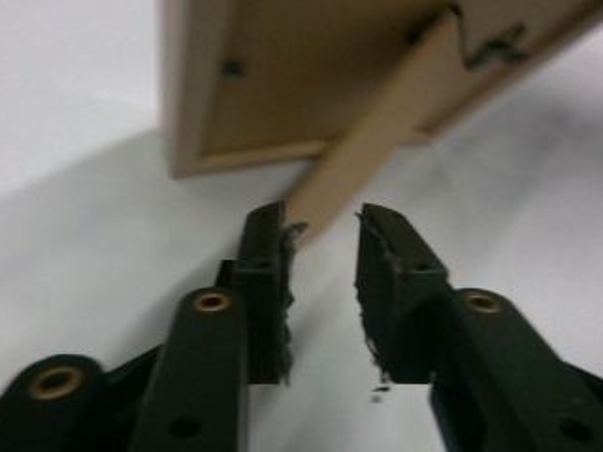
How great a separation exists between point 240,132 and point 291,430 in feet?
0.308

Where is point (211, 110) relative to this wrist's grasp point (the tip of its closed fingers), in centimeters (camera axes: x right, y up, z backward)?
(-3.1, 3.5, -0.5)

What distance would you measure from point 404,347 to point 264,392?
0.193ft

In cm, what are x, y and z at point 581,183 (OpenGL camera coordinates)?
(13.5, 2.0, -20.2)

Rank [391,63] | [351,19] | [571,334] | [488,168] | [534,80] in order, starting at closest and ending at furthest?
1. [351,19]
2. [391,63]
3. [571,334]
4. [488,168]
5. [534,80]

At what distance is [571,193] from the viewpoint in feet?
0.643

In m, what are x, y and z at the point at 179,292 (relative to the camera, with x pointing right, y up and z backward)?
(-0.039, -0.021, -0.129)

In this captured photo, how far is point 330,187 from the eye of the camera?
0.464 feet

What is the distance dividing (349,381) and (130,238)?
0.085 metres

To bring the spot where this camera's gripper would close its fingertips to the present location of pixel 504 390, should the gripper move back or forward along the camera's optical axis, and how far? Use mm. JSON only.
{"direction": "back", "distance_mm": 62}

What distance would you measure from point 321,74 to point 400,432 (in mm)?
107

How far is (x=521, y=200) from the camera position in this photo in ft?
0.610

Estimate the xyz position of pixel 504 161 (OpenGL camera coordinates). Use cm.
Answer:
(9.6, 3.1, -19.9)

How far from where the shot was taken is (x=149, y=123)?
16.6 cm

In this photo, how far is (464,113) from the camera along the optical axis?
0.180 m

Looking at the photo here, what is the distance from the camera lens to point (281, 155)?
0.534 ft

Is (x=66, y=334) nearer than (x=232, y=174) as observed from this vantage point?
Yes

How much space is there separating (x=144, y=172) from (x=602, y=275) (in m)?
0.187

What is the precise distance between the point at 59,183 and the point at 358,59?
0.361 feet

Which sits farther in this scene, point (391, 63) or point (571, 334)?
point (571, 334)

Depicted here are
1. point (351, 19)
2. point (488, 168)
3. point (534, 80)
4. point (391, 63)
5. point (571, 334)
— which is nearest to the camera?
point (351, 19)

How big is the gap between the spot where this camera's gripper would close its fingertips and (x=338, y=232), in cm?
4.4

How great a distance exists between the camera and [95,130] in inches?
6.19

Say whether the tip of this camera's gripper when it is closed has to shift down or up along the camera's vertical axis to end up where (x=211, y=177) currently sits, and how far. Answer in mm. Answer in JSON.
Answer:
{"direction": "up", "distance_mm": 21}

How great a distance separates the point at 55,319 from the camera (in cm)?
11.6

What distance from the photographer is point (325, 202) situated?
0.472ft

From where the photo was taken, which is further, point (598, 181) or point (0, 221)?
point (598, 181)
